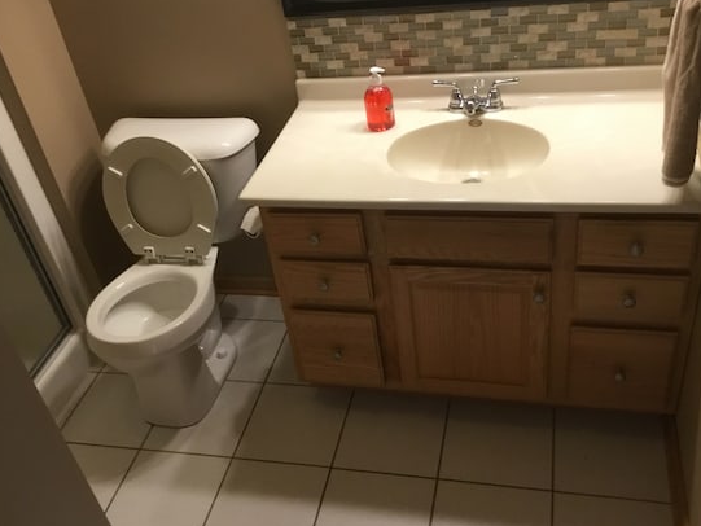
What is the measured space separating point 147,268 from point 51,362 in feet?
1.40

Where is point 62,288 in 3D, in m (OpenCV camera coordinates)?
(-0.87, 0.08, 2.26)

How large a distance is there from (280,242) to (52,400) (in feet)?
3.22

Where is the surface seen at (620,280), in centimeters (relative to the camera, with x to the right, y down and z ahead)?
(57, 4, 159)

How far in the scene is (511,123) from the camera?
1820mm

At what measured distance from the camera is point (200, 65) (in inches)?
83.5

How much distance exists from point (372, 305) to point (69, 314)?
1058mm

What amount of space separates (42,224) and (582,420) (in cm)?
160

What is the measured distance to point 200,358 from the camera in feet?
7.07

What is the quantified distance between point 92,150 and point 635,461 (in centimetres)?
179

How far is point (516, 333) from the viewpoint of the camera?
1761 millimetres

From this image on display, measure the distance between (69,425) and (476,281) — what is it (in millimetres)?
1324

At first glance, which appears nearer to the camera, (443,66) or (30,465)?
(30,465)

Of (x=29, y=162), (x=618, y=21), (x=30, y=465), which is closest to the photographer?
(x=30, y=465)

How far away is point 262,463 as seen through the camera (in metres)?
2.01

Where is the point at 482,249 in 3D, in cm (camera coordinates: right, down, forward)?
(29, -3, 163)

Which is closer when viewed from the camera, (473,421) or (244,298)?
(473,421)

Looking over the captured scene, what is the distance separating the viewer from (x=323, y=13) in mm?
1933

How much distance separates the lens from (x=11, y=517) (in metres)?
0.82

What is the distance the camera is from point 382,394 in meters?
2.14

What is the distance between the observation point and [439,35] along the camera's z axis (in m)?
1.91

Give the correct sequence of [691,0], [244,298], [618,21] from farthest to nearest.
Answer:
[244,298], [618,21], [691,0]

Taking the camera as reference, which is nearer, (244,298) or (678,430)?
(678,430)
